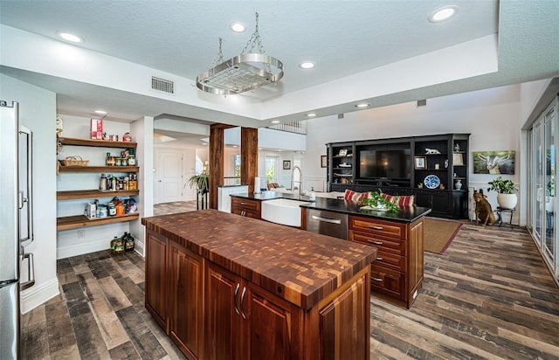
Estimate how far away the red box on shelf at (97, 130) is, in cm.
387.9
